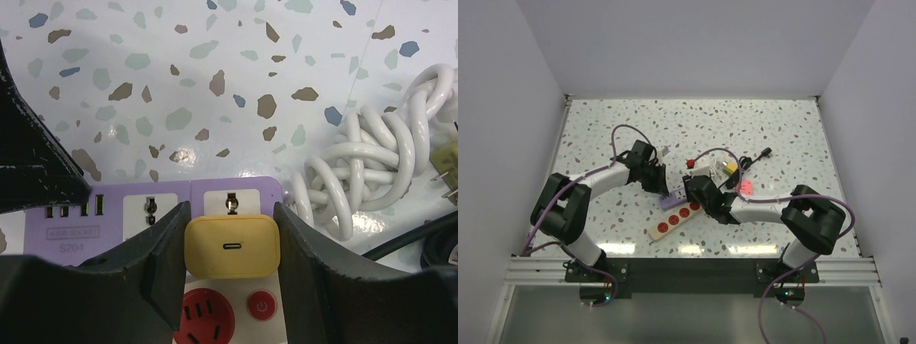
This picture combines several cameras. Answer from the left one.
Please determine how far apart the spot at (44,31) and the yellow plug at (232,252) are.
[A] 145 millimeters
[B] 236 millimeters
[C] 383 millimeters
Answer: B
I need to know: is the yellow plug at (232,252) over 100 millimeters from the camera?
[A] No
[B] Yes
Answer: B
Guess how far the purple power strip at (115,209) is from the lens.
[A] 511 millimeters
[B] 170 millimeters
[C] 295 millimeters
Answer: B
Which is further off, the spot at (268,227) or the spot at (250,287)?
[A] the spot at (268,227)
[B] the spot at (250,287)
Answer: B
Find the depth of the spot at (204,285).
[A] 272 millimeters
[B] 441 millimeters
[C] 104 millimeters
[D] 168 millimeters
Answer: D
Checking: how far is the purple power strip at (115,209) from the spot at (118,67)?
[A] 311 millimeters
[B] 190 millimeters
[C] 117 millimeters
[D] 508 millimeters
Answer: C
